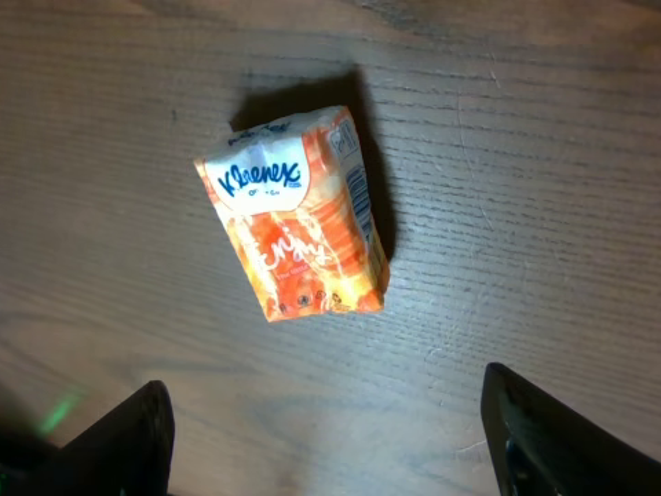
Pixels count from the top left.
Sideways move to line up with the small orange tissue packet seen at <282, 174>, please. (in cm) Left: 1.0 cm
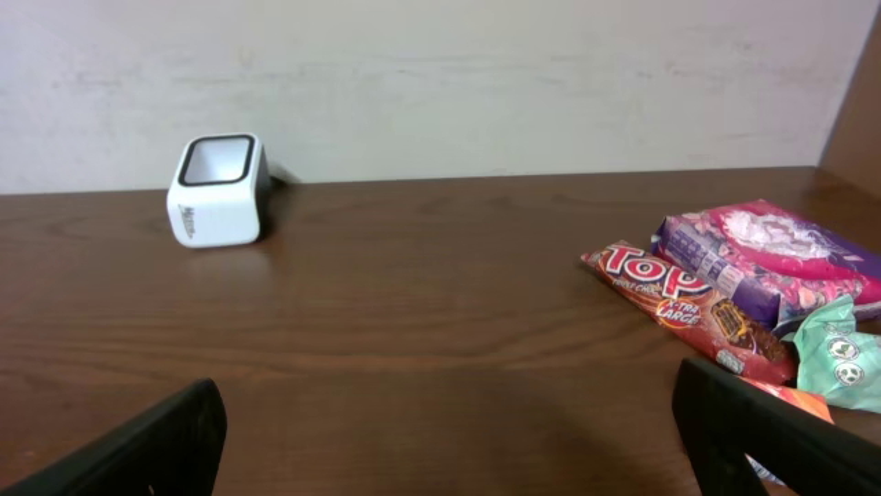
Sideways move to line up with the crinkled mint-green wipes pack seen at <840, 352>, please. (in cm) Right: 24.4 cm
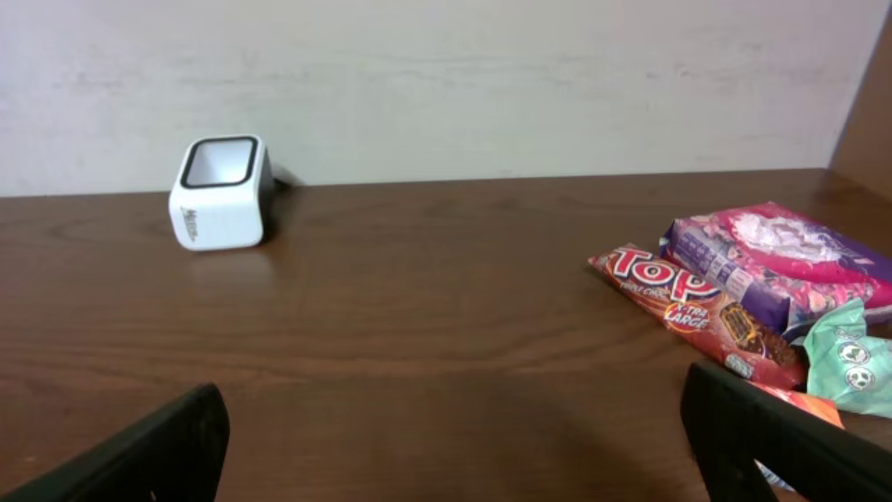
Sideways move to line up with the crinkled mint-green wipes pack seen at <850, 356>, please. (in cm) Right: 24.4 cm
